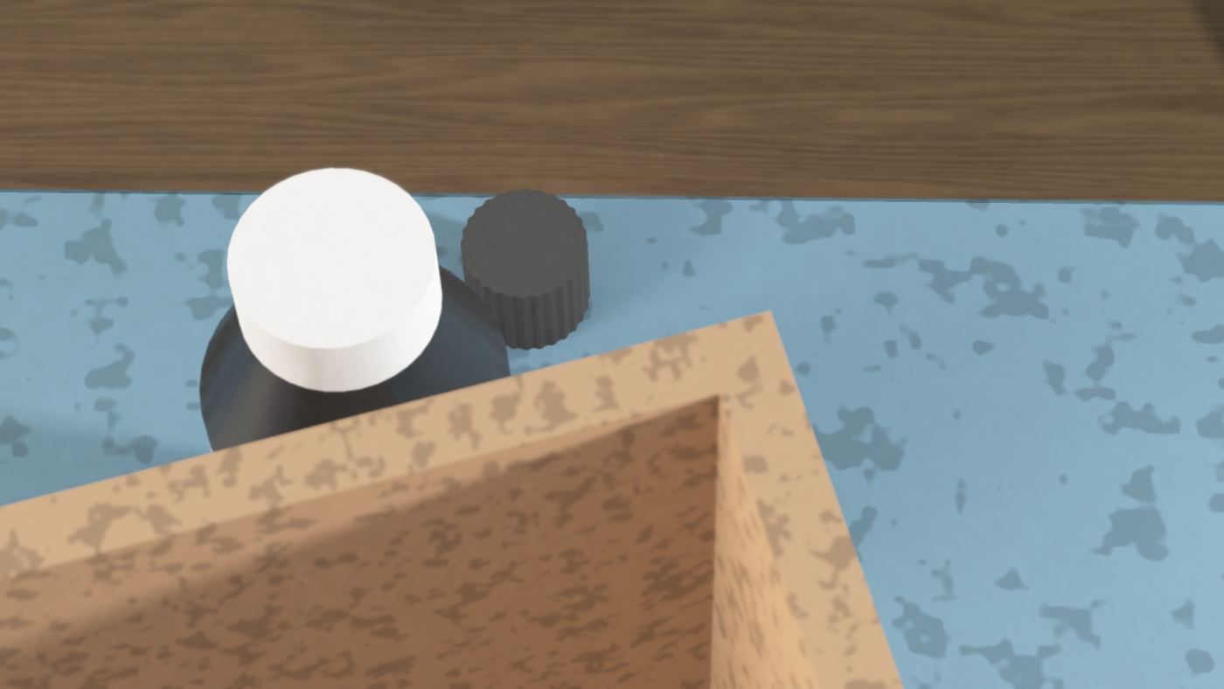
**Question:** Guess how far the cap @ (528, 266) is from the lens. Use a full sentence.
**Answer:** The image puts the cap @ (528, 266) at a depth of 0.57 m.

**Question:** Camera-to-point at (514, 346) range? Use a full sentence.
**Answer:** The camera is separated from the point at (514, 346) by 0.58 m.

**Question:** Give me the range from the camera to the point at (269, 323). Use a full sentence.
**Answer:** The range from the camera to the point at (269, 323) is 0.44 m.

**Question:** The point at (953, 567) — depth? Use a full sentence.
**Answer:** The camera sees the point at (953, 567) at a depth of 0.56 m.

